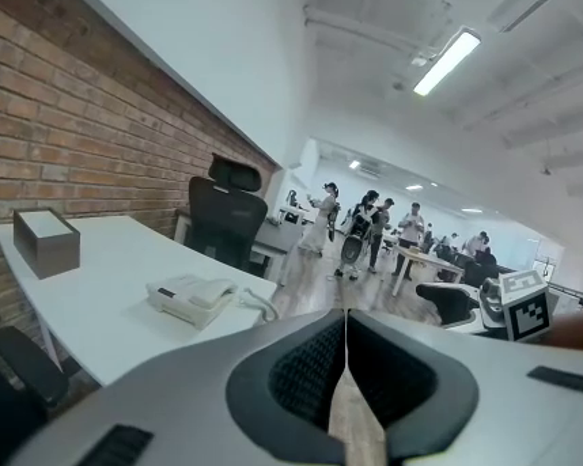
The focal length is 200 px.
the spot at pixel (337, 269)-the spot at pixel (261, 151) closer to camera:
The spot at pixel (261, 151).
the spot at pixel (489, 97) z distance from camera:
1.74 m.
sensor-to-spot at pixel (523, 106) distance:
1.36 m.
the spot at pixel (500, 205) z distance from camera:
2.80 m.
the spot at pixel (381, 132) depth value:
3.01 m.
